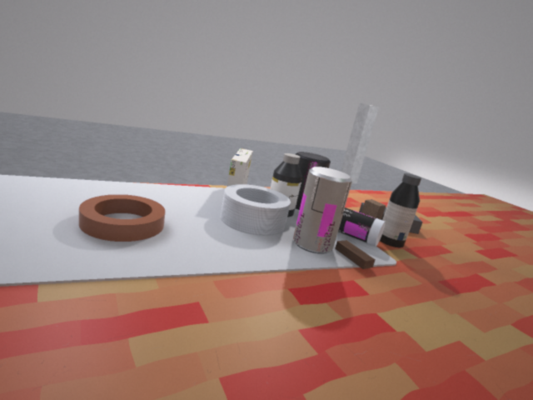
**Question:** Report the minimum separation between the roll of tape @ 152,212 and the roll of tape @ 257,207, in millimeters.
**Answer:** 97mm

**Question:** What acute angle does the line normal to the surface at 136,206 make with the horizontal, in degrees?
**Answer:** 0 degrees

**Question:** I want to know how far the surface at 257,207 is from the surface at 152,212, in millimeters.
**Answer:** 155mm

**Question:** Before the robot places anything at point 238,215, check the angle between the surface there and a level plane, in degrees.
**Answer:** 90 degrees

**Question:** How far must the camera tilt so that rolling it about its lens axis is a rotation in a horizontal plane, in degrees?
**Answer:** 72 degrees

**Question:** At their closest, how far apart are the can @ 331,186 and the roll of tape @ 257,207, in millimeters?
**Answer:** 24mm

